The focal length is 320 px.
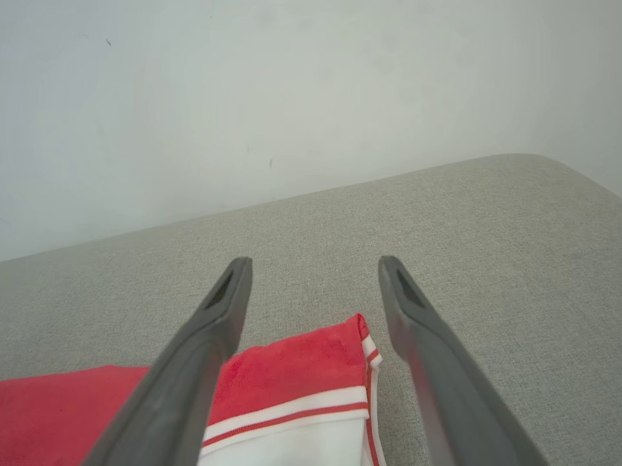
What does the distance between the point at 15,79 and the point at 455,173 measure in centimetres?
70.6

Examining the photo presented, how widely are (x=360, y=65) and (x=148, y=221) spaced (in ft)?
1.692

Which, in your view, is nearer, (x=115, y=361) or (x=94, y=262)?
(x=115, y=361)

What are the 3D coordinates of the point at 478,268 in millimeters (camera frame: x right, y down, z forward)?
(156, 33, 288)

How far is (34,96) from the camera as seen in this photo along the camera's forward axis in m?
0.520

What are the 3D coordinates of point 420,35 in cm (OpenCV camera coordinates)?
(17.7, -31.8, 49.6)

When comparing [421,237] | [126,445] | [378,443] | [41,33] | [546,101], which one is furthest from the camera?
[546,101]

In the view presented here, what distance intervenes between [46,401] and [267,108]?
0.482 metres

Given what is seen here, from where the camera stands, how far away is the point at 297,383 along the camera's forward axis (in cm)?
20.1

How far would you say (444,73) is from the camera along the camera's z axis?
0.532 meters

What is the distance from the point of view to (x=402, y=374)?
225 mm

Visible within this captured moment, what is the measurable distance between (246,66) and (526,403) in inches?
21.72

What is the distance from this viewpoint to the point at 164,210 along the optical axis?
0.661 meters

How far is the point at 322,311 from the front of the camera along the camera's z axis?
0.281m

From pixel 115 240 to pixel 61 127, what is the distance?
26.2 centimetres

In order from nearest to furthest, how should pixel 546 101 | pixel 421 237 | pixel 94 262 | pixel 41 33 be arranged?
1. pixel 421 237
2. pixel 94 262
3. pixel 41 33
4. pixel 546 101

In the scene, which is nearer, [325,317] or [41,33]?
[325,317]

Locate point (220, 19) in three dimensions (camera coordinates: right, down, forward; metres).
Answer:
(-0.135, -0.321, 0.472)

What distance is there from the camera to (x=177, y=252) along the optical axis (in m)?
0.399

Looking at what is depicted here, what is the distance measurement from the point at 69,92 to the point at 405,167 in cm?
60.6

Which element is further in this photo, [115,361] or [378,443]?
[115,361]

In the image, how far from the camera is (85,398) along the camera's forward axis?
24.5cm

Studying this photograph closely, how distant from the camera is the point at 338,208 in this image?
0.418 meters
